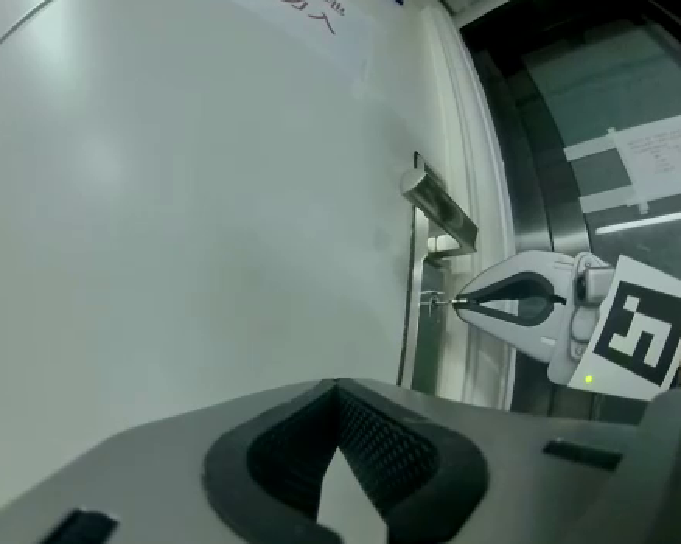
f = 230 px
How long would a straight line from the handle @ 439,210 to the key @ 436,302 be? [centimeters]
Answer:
Roughly 12.1 cm.
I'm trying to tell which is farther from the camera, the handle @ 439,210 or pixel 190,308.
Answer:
The handle @ 439,210 is further.
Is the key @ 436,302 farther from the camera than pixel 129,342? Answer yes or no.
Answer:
Yes.
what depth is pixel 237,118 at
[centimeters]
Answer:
Somewhere near 14.4 cm.
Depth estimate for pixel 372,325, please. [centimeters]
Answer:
The depth is 20.8 cm.
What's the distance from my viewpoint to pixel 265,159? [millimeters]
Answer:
I'd estimate 157 mm.
